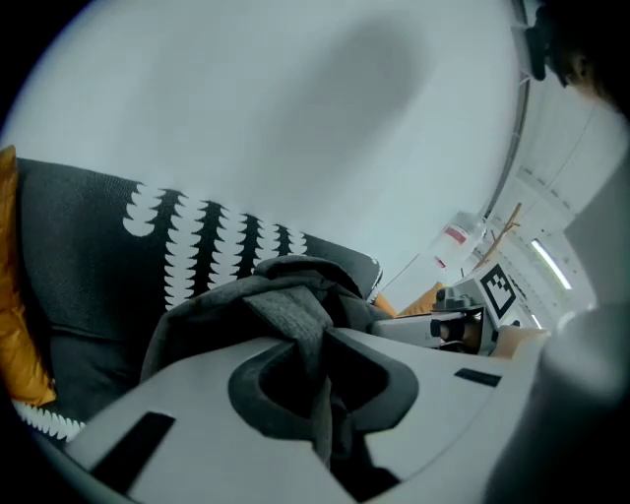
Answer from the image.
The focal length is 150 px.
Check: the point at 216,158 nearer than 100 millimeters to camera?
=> No
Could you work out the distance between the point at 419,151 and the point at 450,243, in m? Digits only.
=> 0.893
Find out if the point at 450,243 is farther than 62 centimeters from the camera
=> Yes
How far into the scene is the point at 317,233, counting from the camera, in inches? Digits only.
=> 14.7
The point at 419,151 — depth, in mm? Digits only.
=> 343
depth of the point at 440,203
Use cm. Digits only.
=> 64.8
